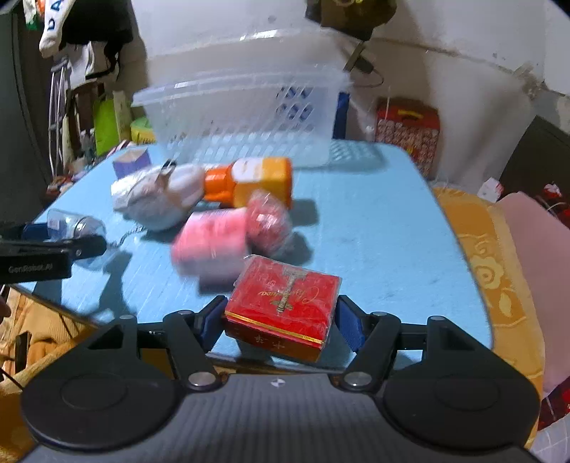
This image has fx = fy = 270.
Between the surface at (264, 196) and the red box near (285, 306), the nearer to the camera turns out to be the red box near (285, 306).
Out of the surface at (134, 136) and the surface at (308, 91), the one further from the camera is the surface at (134, 136).
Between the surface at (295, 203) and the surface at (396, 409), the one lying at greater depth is the surface at (295, 203).
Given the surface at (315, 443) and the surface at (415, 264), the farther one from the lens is the surface at (415, 264).
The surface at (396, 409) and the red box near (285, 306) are 0.081 m apart.
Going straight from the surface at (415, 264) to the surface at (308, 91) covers 0.213 m.
